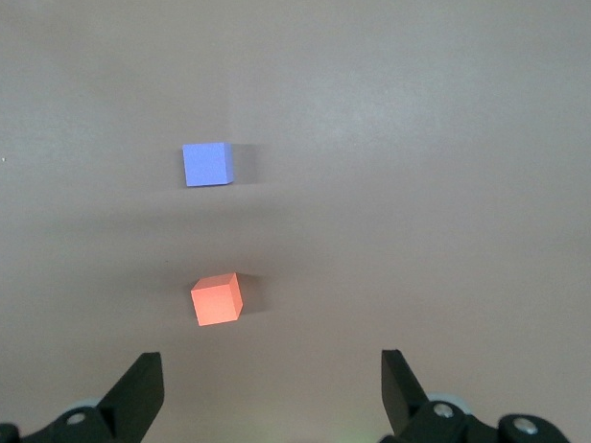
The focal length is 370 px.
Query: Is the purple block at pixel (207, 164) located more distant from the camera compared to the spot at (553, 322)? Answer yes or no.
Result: No.
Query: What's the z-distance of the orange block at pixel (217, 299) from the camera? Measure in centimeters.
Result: 57.4 cm.
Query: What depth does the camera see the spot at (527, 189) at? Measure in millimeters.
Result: 592 mm.
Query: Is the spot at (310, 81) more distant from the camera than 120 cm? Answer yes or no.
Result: No.
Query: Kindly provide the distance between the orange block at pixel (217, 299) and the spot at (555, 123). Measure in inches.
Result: 23.3 in.
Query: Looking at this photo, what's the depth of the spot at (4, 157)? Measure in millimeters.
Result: 592 mm.
